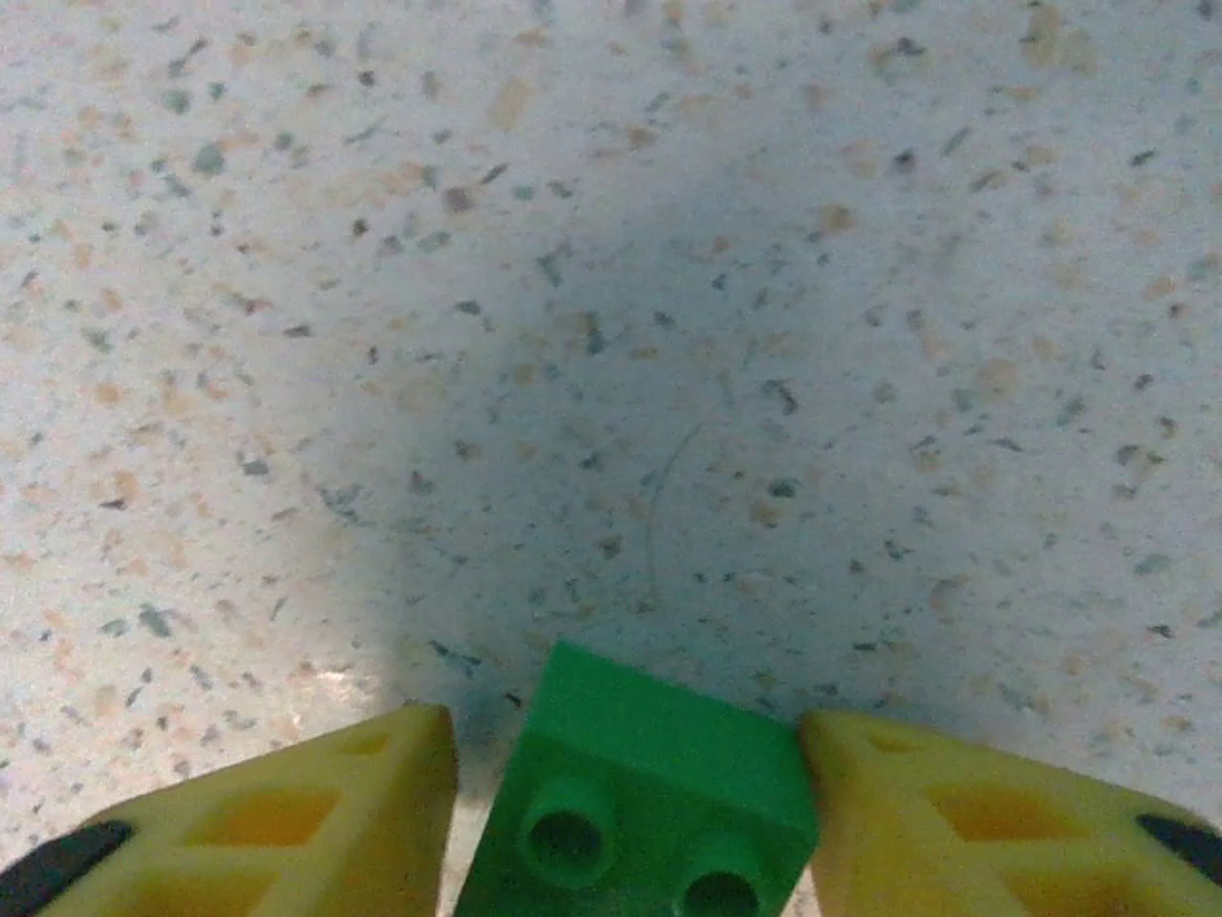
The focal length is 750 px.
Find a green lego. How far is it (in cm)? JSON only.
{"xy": [640, 803], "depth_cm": 7.3}
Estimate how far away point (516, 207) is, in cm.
8.2
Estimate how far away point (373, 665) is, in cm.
9.5
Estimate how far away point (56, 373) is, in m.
0.09
